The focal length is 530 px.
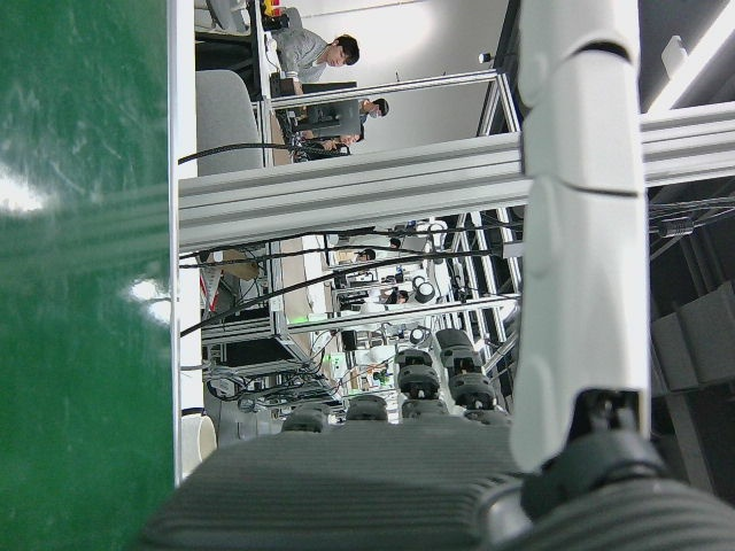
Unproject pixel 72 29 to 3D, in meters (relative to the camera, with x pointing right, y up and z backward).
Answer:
(-0.131, 0.111, -0.234)

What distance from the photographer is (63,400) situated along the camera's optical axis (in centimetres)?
19.4

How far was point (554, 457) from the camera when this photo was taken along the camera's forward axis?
0.07 metres

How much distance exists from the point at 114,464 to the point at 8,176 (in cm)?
12.3

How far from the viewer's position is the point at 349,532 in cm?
7.4

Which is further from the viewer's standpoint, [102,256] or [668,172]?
[668,172]

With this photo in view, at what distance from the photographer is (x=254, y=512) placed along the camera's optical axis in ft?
0.26

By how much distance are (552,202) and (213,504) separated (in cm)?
6.6

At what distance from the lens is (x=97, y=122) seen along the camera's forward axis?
24.7 centimetres

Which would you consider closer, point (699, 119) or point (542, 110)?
point (542, 110)

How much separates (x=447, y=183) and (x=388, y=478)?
412 mm

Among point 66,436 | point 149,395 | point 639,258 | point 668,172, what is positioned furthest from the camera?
point 668,172

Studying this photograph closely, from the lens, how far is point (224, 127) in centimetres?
145.5

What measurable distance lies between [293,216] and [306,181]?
3.4 cm

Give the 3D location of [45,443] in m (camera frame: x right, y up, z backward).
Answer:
(-0.110, -0.056, -0.180)

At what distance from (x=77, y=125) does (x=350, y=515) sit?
21.8cm

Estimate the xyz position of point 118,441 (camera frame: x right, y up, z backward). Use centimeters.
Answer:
(-10.9, -7.0, -23.1)

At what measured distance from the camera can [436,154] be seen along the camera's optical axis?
19.06 inches

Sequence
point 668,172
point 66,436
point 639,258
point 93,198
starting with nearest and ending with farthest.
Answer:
point 639,258
point 66,436
point 93,198
point 668,172

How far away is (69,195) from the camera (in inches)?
8.42

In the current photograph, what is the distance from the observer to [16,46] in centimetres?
19.0

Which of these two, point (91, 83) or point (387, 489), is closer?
point (387, 489)

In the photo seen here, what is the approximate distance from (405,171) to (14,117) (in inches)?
13.23
